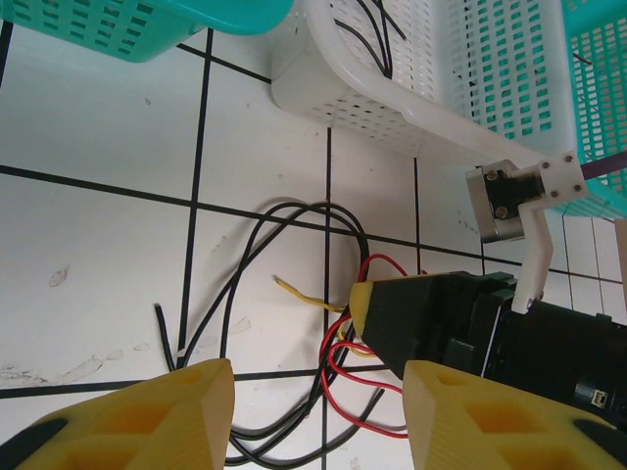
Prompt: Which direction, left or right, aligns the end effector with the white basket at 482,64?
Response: Right, that's it.

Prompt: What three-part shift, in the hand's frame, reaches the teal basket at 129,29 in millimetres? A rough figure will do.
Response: That's 85 millimeters left, 79 millimeters up and 129 millimeters forward.

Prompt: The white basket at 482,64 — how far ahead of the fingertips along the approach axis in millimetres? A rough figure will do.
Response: Approximately 334 millimeters.

